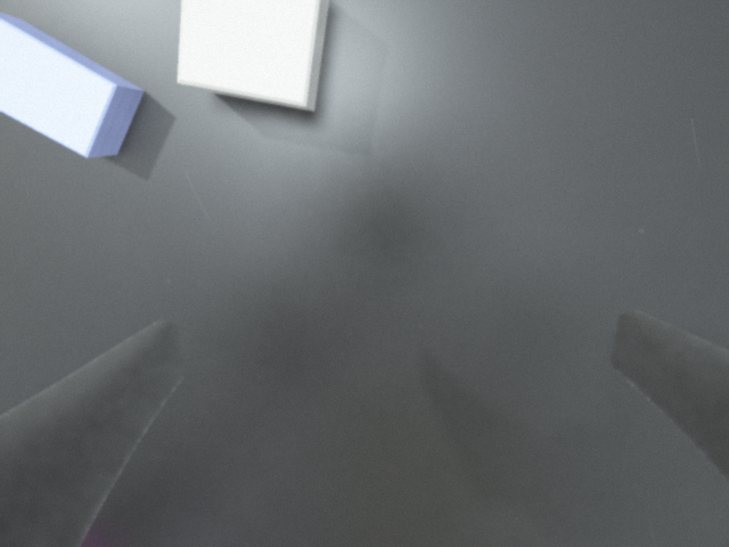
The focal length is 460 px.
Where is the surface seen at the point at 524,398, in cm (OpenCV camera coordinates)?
(9.3, 7.2, 26.9)

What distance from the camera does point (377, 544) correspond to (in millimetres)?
297

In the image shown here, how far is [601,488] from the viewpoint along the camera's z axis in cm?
29.0

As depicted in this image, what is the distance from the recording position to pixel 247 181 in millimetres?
228

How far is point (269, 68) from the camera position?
17.0cm

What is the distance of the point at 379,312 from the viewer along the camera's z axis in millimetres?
251

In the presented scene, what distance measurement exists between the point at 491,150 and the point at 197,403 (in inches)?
8.24

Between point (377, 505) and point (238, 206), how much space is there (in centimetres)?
19.9

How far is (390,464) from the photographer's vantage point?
11.01 inches

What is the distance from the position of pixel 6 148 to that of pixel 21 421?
0.21 m

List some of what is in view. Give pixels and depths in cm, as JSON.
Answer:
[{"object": "cube", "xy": [254, 49], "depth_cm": 16.8}, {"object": "block", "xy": [63, 91], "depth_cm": 18.7}]

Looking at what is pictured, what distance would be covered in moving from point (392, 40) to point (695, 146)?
15.8cm

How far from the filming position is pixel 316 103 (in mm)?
218

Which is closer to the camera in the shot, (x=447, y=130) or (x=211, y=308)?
(x=447, y=130)

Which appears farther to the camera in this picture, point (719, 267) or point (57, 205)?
point (719, 267)

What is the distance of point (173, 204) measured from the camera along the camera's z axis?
0.23 metres

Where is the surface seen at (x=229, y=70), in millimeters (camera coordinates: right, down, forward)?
(-49, -74, 169)

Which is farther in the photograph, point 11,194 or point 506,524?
point 506,524
